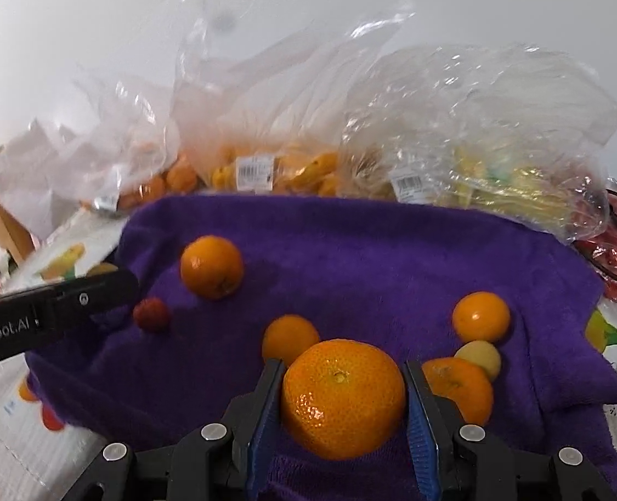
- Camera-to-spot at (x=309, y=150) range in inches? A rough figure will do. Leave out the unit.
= 13
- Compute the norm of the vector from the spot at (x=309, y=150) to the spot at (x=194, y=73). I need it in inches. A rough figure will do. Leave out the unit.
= 7
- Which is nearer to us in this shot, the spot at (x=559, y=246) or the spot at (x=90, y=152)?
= spot at (x=559, y=246)
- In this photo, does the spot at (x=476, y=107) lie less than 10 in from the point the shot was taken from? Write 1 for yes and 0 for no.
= 1
